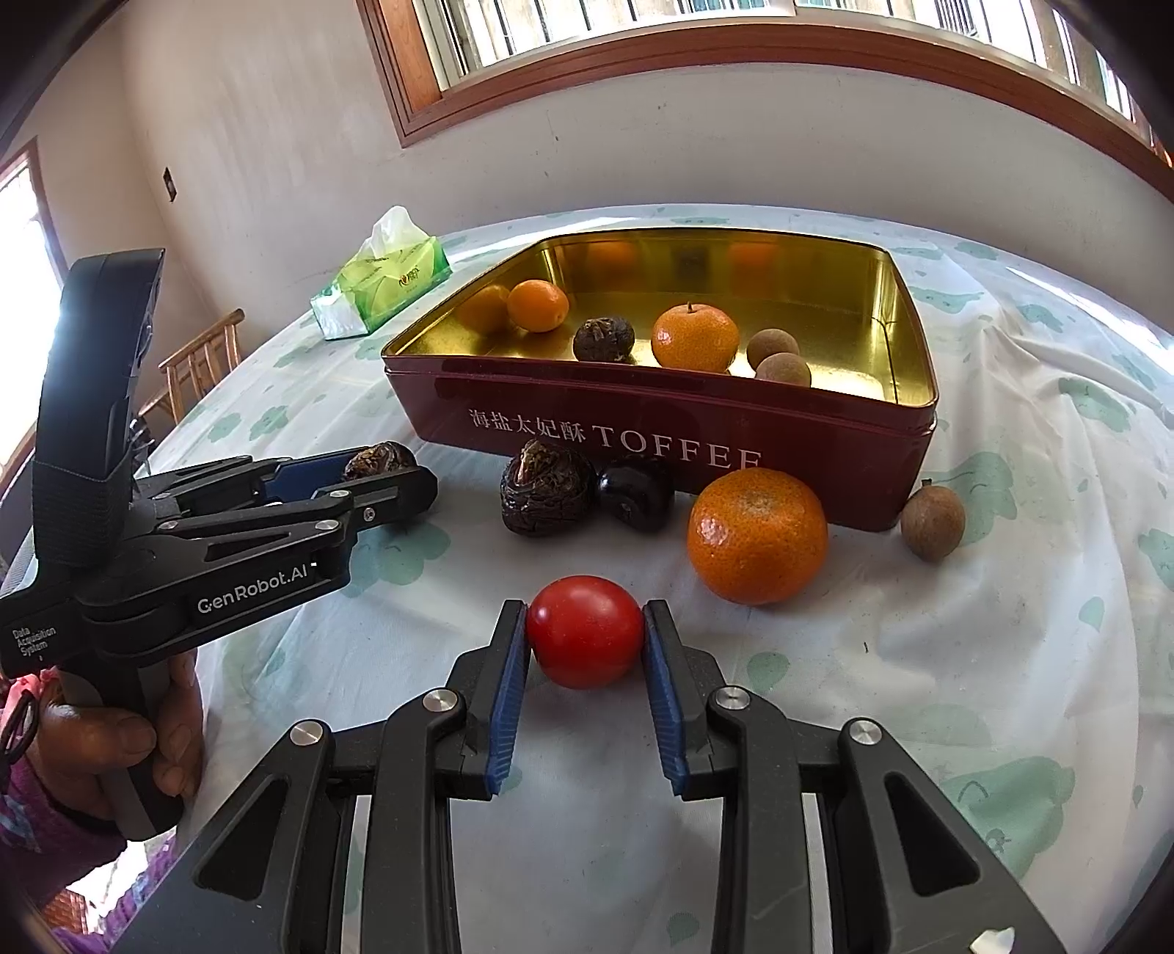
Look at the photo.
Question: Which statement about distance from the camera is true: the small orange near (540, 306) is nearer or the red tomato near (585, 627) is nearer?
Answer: The red tomato is nearer

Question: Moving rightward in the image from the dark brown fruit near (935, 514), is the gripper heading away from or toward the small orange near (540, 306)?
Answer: Away from

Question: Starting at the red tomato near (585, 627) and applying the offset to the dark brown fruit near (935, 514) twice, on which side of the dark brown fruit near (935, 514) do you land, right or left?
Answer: Right

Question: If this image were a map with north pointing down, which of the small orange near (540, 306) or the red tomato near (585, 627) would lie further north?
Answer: The red tomato

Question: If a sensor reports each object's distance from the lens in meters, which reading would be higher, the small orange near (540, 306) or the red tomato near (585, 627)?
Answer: The small orange

